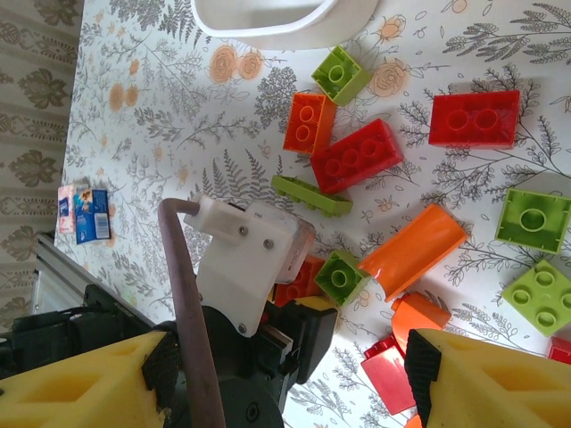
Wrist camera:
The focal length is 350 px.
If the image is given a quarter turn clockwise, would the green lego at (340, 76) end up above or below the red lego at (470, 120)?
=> Above.
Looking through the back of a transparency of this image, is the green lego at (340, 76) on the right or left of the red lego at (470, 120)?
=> Right.
